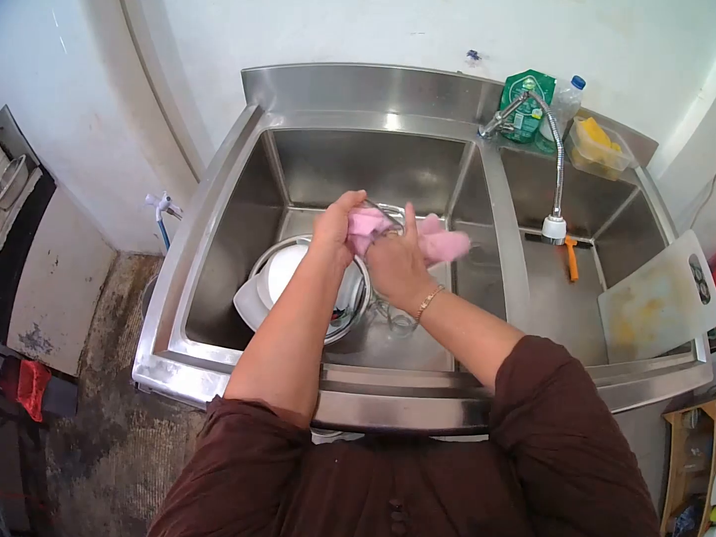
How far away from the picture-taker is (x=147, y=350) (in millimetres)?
382

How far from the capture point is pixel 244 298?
60.4 centimetres

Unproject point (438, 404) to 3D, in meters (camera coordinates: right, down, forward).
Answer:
(0.192, 0.333, 0.678)

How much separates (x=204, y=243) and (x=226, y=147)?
0.248m

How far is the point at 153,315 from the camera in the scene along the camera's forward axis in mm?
410

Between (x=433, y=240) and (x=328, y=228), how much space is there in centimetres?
16.6

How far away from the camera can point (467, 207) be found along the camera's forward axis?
0.822 m

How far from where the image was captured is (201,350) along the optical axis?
420 mm

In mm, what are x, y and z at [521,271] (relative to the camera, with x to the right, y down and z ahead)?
(267, 5, 451)

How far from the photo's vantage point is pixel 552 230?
1.581ft

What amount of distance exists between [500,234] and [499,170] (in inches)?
6.58

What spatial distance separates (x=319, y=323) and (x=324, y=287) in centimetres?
4.7

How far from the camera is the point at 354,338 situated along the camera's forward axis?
740 mm

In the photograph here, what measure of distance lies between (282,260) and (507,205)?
18.05 inches

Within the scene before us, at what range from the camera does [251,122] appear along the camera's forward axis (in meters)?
0.645

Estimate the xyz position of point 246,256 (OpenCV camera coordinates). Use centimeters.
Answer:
(-26.7, -2.9, 69.6)

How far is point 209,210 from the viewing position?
1.695ft
